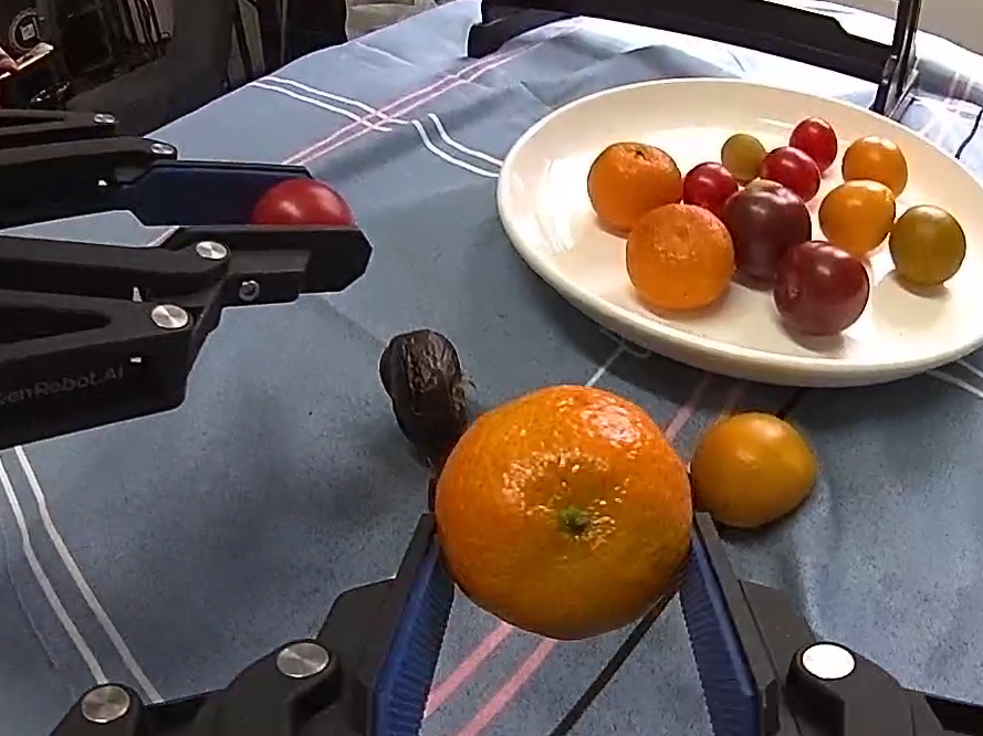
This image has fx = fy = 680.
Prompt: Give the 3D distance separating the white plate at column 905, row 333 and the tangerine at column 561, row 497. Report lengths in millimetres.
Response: 223

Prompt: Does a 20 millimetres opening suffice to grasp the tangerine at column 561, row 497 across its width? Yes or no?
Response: No.

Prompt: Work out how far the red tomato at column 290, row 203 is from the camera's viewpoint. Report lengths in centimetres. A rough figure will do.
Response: 17

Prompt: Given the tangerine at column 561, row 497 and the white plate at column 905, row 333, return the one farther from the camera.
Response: white plate

